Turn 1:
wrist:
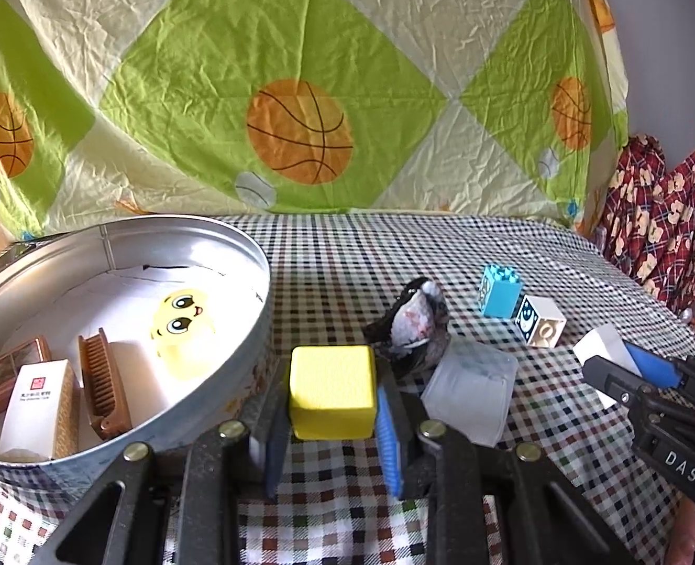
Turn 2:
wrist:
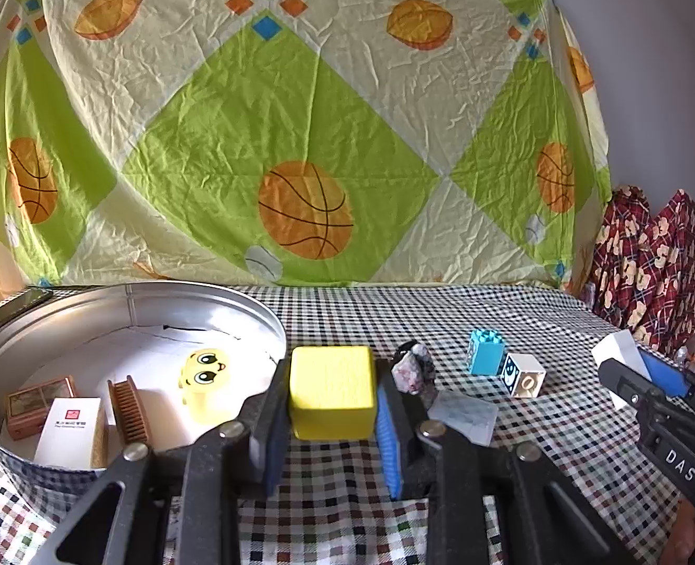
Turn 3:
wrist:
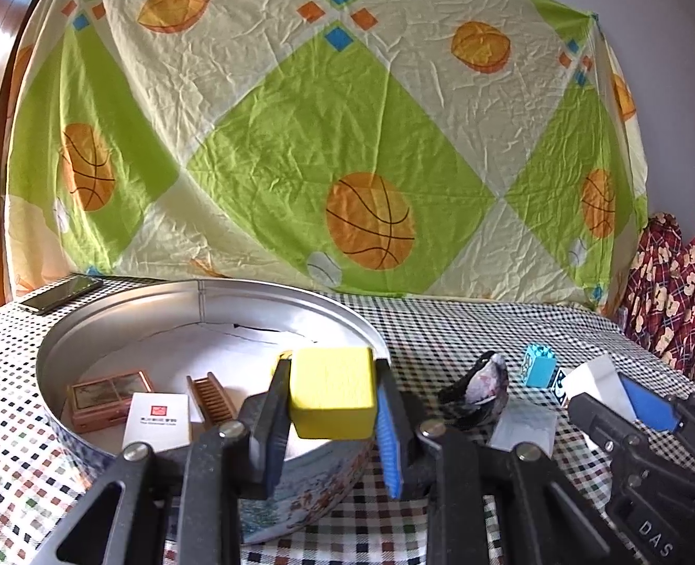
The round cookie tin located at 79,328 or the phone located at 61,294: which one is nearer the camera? round cookie tin
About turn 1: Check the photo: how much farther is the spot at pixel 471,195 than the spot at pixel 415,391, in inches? 13.5
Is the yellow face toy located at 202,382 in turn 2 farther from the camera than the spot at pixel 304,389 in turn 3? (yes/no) yes
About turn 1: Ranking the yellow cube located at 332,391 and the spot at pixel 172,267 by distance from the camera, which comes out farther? spot at pixel 172,267
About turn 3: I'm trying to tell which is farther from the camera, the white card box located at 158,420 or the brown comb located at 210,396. brown comb
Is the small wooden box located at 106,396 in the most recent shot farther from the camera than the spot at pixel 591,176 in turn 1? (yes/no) no
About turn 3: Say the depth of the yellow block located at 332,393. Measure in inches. 3.9
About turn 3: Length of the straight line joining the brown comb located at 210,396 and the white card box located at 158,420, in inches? 2.3
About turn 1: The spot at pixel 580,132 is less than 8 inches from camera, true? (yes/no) no
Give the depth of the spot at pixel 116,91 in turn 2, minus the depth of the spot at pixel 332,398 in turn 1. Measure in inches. 9.7
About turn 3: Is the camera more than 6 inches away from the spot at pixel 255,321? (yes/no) yes
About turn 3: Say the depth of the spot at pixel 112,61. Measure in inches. 14.0
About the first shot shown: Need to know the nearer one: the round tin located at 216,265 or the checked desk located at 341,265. round tin
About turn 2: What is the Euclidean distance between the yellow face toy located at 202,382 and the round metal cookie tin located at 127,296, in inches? 7.1
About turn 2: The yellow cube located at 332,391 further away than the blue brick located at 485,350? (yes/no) no
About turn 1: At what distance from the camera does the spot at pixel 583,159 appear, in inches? 20.4
